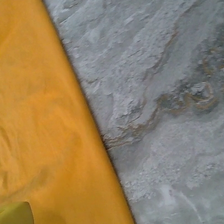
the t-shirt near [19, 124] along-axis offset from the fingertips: 198 mm
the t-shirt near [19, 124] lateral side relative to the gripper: Left
